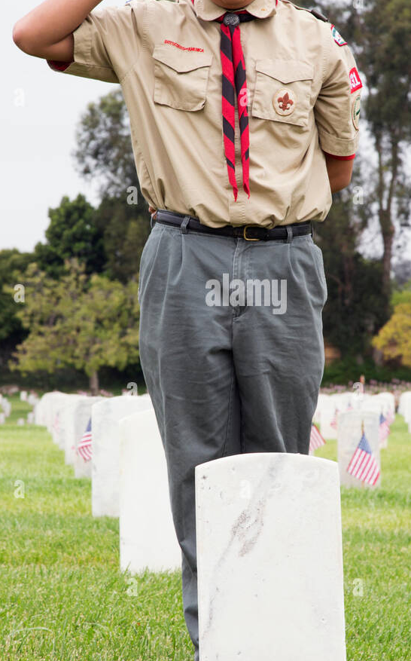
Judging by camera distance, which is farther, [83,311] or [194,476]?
[83,311]

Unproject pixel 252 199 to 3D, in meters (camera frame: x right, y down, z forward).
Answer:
(0.15, -0.41, 2.96)

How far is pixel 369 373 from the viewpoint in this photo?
39.9 metres

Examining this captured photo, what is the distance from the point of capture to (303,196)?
3.07m

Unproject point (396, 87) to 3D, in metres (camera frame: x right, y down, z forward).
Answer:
(8.37, -10.63, 41.20)

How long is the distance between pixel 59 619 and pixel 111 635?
372mm

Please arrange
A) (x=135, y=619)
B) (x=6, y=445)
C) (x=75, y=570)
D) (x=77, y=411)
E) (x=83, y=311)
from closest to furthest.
(x=135, y=619)
(x=75, y=570)
(x=77, y=411)
(x=6, y=445)
(x=83, y=311)

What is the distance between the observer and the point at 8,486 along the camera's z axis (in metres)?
9.54

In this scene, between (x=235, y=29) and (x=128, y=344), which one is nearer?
(x=235, y=29)

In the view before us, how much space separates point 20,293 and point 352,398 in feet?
30.9

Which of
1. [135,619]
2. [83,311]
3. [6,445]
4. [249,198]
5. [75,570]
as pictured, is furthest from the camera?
[83,311]

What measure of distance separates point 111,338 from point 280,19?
106ft

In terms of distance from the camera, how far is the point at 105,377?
42.9 metres

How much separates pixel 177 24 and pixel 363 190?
38765mm

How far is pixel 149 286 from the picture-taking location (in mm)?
3049

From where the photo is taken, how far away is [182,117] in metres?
3.05

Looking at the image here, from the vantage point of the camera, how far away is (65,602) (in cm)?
445

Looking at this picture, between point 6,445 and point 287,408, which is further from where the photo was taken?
point 6,445

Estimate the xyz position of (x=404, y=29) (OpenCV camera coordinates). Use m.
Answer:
(8.51, -12.85, 40.16)

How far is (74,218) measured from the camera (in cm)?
4750

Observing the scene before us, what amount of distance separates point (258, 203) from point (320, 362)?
588 millimetres

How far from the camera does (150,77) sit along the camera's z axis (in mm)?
3084

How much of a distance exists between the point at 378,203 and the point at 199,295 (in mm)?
39850
